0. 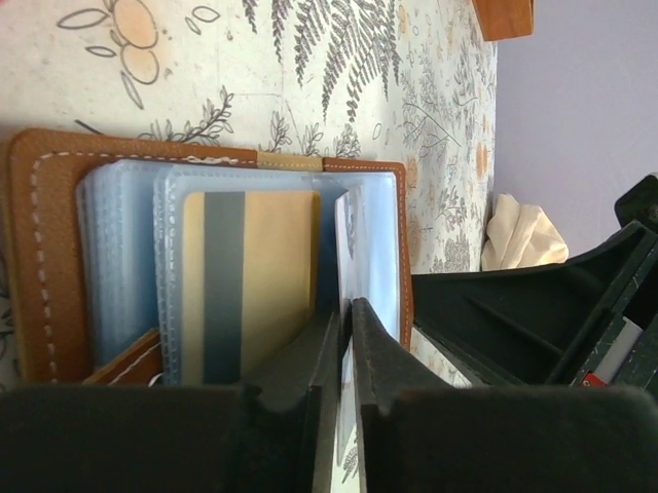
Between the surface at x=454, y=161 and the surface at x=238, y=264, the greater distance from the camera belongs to the surface at x=454, y=161.
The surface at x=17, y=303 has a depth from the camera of 7.0 centimeters.
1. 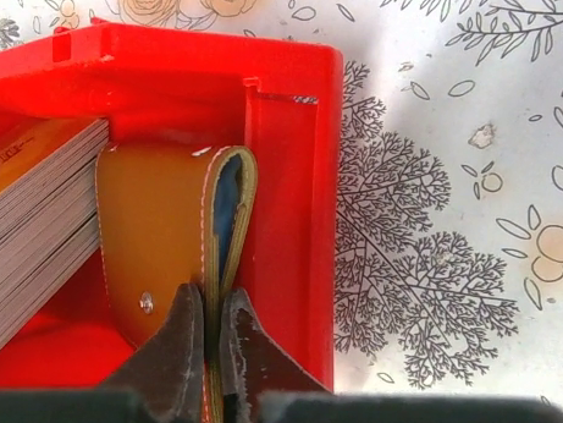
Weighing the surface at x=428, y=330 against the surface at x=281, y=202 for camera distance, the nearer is the surface at x=281, y=202.
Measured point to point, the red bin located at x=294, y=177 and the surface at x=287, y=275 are 2.7 centimeters apart.
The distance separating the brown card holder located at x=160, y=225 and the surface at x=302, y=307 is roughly 5.0 centimeters.
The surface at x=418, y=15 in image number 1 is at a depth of 17.1 centimeters.
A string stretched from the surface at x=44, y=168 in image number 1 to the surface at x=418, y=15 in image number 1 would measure 13.7 centimeters.
